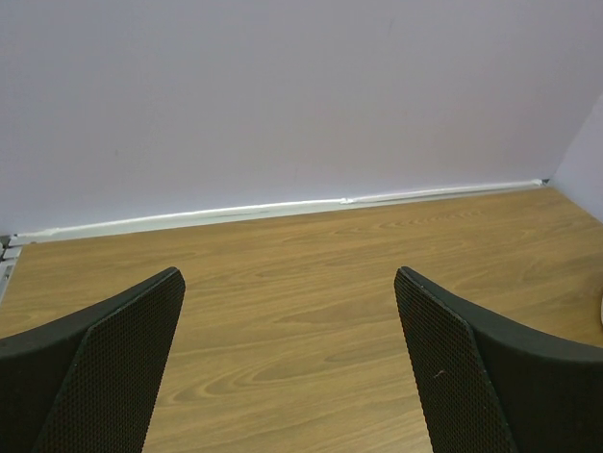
Could you estimate how far the spot at 253,433 is from the camera in centimeters? Digits only. 40.6
From the camera's point of view, is the spot at 127,418 more than 20 cm away? (yes/no) no
which one is more distant the spot at 221,424 or the spot at 145,265 spot at 145,265
If I drew a straight line from the spot at 389,301 to the spot at 517,67, how long would it be in centimeters? Digits only. 51.7
Not the pixel distance, the real one: how far is the spot at 127,418 from the spot at 145,265 in centimeters? Digits only. 51.8
